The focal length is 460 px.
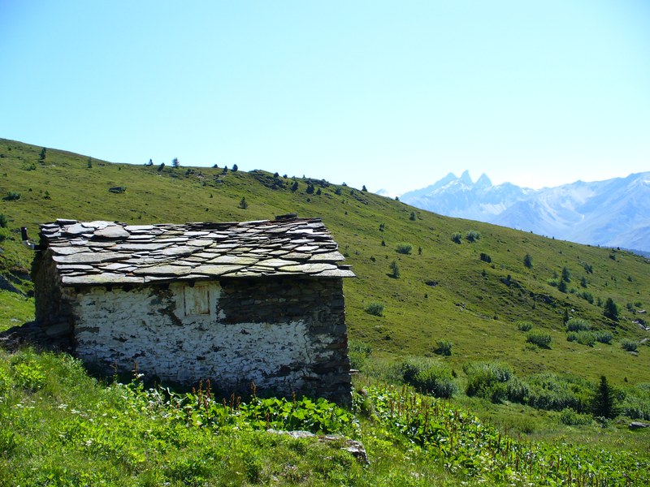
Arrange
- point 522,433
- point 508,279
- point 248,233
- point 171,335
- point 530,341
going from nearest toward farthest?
point 171,335 → point 248,233 → point 522,433 → point 530,341 → point 508,279

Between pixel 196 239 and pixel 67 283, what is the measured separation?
358 centimetres

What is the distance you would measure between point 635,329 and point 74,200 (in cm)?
6601

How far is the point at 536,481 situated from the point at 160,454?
24.1ft

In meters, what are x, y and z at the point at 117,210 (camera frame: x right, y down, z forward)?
(-22.87, -3.62, 50.41)

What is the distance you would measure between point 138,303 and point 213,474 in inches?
209

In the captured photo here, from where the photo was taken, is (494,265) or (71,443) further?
(494,265)

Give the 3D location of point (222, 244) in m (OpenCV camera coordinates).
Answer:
(-2.70, 0.03, 12.00)

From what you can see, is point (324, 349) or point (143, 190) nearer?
point (324, 349)

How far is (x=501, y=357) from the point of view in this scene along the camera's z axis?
34438mm

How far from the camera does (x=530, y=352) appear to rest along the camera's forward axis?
37562 mm

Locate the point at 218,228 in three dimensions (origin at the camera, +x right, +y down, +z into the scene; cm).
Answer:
(-315, -44, 1348)

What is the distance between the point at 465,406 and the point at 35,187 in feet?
169

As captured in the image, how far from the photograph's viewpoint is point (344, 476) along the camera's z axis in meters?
6.35

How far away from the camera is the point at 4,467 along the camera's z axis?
15.5 feet

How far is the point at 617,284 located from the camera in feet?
251

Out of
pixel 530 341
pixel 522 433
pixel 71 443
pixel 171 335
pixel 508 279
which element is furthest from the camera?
pixel 508 279

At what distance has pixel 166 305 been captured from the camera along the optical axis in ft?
33.1

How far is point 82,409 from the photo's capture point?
22.3ft

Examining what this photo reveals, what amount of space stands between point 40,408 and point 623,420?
24.9 metres

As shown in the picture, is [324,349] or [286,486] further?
[324,349]

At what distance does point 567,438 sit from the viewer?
17.0 meters

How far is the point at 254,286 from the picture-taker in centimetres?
1038
